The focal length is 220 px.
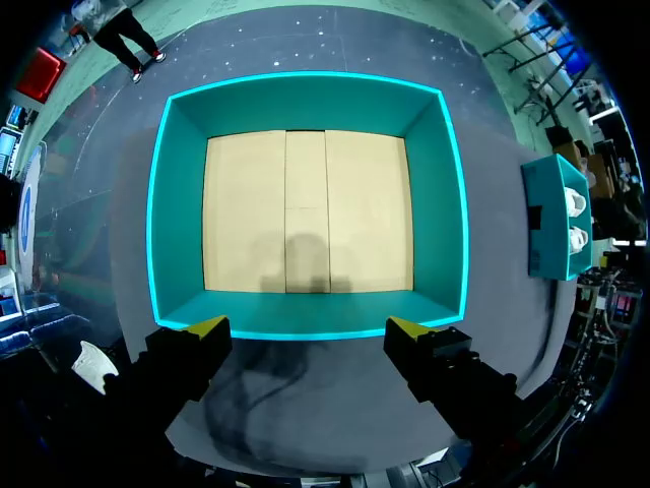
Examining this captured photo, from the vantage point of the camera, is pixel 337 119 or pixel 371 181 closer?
pixel 337 119

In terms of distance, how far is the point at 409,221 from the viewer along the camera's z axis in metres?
0.339

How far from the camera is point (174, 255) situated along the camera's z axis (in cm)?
24.2

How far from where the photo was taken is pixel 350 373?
0.344 metres

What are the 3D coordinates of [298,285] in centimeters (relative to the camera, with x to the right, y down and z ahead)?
(-3.0, 6.6, 33.1)

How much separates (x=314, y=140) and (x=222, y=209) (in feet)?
0.619

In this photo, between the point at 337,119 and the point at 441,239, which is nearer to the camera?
the point at 441,239

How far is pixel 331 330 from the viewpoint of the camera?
20.4 centimetres

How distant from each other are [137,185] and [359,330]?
483mm

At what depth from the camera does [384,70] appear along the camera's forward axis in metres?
0.335

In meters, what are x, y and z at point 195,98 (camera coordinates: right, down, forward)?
(-0.165, -0.197, 0.207)

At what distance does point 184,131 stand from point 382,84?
0.283 meters

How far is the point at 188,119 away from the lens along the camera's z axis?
0.247 meters

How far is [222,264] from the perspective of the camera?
1.077ft

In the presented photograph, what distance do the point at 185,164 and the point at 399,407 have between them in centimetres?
62.1

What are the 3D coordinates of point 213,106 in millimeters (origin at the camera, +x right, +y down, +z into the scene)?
(-148, -196, 236)

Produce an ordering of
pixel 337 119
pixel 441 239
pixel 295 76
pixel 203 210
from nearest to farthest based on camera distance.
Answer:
pixel 295 76
pixel 441 239
pixel 337 119
pixel 203 210

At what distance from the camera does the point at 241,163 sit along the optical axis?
1.066ft

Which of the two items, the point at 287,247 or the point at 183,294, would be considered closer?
the point at 183,294

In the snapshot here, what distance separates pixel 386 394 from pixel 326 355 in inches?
6.84

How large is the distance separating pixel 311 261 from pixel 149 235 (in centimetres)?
23.4

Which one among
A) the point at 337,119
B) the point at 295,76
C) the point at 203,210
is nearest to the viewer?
the point at 295,76

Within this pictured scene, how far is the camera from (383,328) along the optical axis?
201 mm
